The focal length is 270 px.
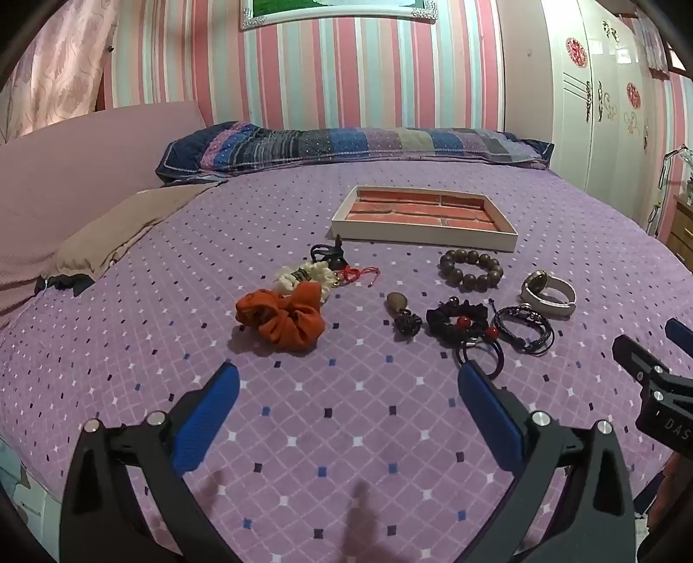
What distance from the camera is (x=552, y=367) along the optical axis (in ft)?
0.67

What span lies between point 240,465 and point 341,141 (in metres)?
1.27

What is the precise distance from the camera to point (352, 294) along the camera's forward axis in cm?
32.7

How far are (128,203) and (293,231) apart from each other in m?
0.80

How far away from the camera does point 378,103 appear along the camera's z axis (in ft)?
4.98

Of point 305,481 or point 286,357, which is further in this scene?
point 286,357

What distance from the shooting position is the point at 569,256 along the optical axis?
386 mm

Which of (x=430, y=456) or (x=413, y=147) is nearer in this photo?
(x=430, y=456)

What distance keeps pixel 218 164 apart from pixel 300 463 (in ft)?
4.46

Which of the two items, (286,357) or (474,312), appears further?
(474,312)

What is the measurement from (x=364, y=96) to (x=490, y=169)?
1.04 m

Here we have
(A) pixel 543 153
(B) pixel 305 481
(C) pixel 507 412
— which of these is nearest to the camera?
(C) pixel 507 412

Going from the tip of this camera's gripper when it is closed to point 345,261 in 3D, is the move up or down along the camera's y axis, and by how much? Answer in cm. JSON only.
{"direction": "up", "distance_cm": 6.6}

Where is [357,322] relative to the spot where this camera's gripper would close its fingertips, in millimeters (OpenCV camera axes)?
(13, 7, 155)

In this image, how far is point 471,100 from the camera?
1.46 meters

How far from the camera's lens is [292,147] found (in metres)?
1.14

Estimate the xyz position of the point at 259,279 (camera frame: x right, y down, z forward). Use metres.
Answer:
(-0.123, -0.006, 0.366)

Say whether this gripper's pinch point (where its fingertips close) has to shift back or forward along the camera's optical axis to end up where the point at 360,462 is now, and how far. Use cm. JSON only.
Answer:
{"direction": "forward", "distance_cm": 3.8}

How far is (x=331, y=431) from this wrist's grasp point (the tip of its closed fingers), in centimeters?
10.1

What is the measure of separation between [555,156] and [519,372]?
5.444 feet

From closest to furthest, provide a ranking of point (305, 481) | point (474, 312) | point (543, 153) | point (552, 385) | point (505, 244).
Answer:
1. point (305, 481)
2. point (552, 385)
3. point (474, 312)
4. point (505, 244)
5. point (543, 153)

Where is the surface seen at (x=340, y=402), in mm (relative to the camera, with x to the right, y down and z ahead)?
(-5, 99, 209)

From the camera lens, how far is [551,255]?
1.282 ft

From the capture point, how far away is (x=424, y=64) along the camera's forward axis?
1.33 meters

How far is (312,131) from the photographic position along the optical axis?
146.6cm

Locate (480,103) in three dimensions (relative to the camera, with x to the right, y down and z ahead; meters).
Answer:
(0.996, -1.336, 1.459)

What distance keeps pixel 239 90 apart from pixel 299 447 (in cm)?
207.0
